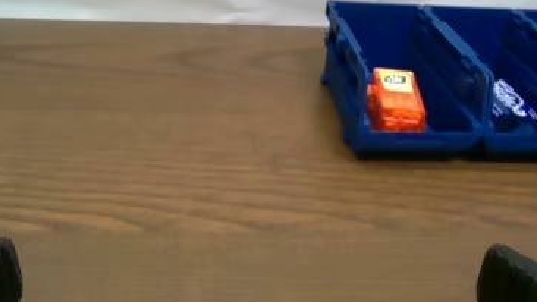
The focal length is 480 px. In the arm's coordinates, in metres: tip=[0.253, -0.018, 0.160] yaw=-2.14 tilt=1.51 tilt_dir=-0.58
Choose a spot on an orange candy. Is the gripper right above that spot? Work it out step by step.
Orange candy: pixel (395, 98)
Going straight down, the gripper lands: below the image
Gap right in the image ≈ 0.120 m
Gap up in the image ≈ 0.282 m
Image right, in the arm's axes = (cos(yaw), sin(yaw)) = (cos(-2.14), sin(-2.14)) = (-0.539, -0.842)
Image up, in the arm's axes = (-sin(yaw), cos(yaw)) = (0.842, -0.539)
Move = gap right · image right + gap up · image up = 0.120 · (-0.539, -0.842) + 0.282 · (0.842, -0.539) = (0.173, -0.253) m
Goal = tip + move = (0.253, -0.018) + (0.173, -0.253) = (0.426, -0.271) m
Distance to move = √(0.173² + (-0.253)²) = 0.306 m
Lined up (within 0.02 m)? 0.306 ≥ 0.02, so no
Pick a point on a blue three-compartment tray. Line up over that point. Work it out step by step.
Blue three-compartment tray: pixel (470, 126)
Going straight down, the gripper lands: below the image
Gap right in the image ≈ 0.174 m
Gap up in the image ≈ 0.256 m
Image right, in the arm's axes = (cos(yaw), sin(yaw)) = (cos(-2.14), sin(-2.14)) = (-0.539, -0.842)
Image up, in the arm's axes = (-sin(yaw), cos(yaw)) = (0.842, -0.539)
Move = gap right · image right + gap up · image up = 0.174 · (-0.539, -0.842) + 0.256 · (0.842, -0.539) = (0.122, -0.284) m
Goal = tip + move = (0.253, -0.018) + (0.122, -0.284) = (0.375, -0.302) m
Distance to move = √(0.122² + (-0.284)²) = 0.309 m
Lined up already (within 0.02 m)? 0.309 ≥ 0.02, so no
